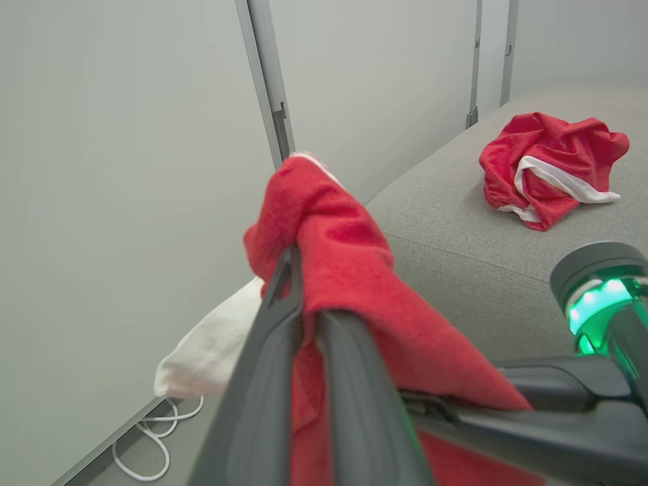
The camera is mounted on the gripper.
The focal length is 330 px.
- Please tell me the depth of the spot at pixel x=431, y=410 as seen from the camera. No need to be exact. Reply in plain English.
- The spot at pixel x=431, y=410 sits 10 cm from the camera.
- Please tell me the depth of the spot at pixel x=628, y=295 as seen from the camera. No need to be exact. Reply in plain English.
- The spot at pixel x=628, y=295 sits 13 cm from the camera.
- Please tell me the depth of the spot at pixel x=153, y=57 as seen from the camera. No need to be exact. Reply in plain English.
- The spot at pixel x=153, y=57 sits 48 cm from the camera.
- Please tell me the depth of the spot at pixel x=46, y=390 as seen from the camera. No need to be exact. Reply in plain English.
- The spot at pixel x=46, y=390 sits 48 cm from the camera.
